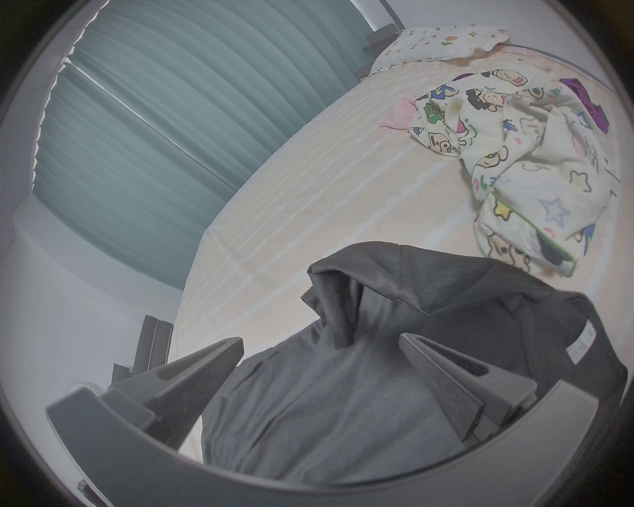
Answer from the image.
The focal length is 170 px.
Need the closer of the surface at x=293, y=188 and the surface at x=299, y=233 to the camera.

the surface at x=299, y=233

Can you tell if the surface at x=216, y=302 is closer to the camera than the surface at x=315, y=148?

yes

If you stretched a string from the surface at x=403, y=284 straight to the surface at x=293, y=188, how long would it be?

383 millimeters

ok so the surface at x=213, y=162 and the surface at x=403, y=284, which one is further away from the camera in this shot

the surface at x=213, y=162

The surface at x=315, y=148 to the surface at x=213, y=162, how far?

1073 millimeters

From the camera's point of view, is the surface at x=407, y=272 more than 270 millimeters away?

no

Could you tell me how far apart the surface at x=299, y=233 and the surface at x=216, y=302 really are?

303 millimeters

